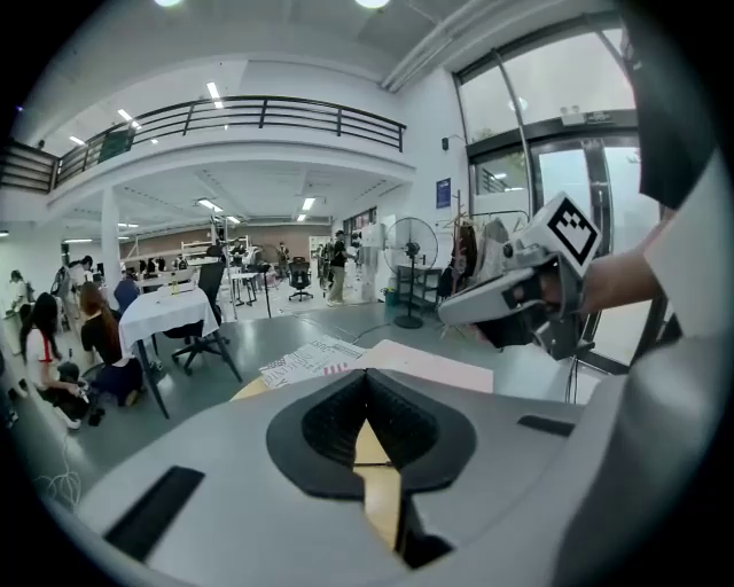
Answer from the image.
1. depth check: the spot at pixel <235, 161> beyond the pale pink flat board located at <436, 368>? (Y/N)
Y
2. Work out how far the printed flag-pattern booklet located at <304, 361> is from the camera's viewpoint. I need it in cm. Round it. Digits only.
43
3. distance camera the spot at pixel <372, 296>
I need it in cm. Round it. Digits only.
381
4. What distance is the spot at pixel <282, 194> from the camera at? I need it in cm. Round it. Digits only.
384
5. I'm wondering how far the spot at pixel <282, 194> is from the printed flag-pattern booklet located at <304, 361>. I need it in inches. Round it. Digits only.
184
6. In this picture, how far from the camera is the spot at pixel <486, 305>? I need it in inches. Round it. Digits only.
6
